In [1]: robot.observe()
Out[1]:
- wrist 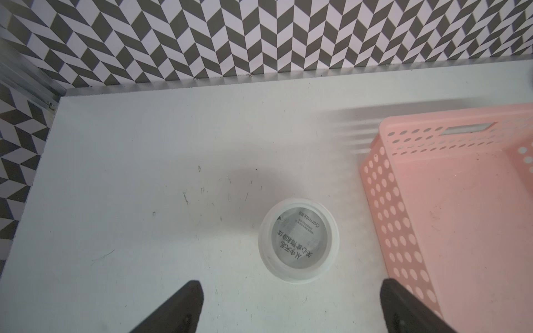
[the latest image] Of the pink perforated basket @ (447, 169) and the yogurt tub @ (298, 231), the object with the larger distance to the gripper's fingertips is the pink perforated basket.
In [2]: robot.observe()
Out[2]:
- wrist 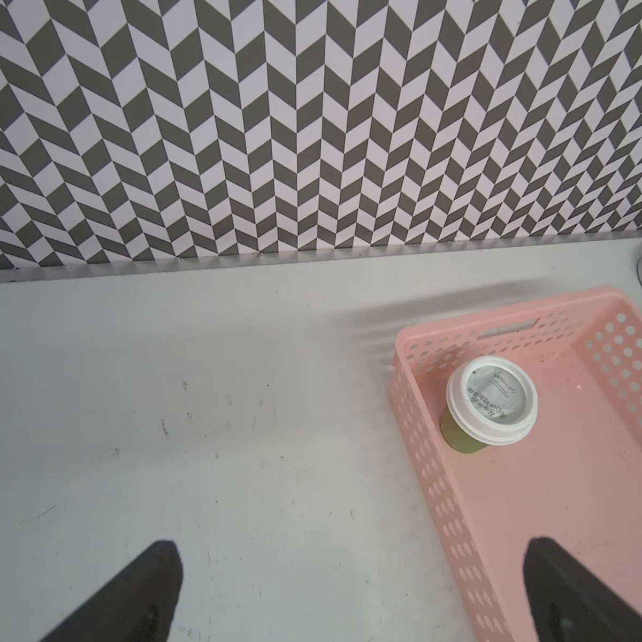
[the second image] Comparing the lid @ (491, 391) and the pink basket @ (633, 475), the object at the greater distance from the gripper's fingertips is the pink basket.
